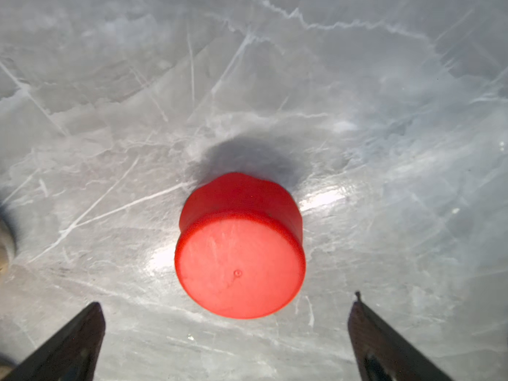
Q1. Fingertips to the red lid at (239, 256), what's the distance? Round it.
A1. I'd put it at 3 centimetres.

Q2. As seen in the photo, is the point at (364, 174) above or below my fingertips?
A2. In the photo, the point at (364, 174) is above the fingertips.

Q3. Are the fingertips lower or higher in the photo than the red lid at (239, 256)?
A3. The fingertips are lower in the photo.

